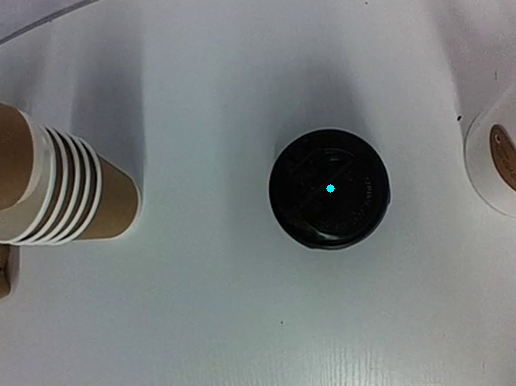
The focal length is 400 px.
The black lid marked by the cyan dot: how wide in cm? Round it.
9
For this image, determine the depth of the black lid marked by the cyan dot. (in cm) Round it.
28
